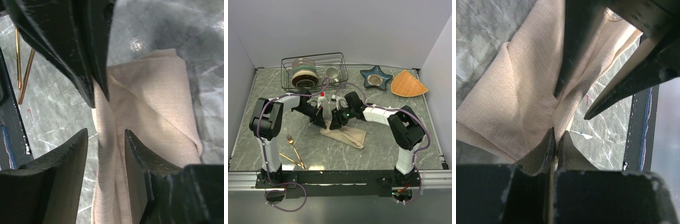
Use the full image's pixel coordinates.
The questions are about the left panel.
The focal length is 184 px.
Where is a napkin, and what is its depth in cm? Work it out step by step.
Location: (160, 102)
Edge pixels: (97, 136), (198, 136)
Apparent size = 198 - 97 = 101 px
Real size ≈ 8.2 cm
Depth = focal length × real size / apparent size = 184 × 8.2 / 101 = 14.9 cm
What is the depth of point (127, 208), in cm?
20.0
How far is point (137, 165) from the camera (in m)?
0.077
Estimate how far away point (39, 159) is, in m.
0.086
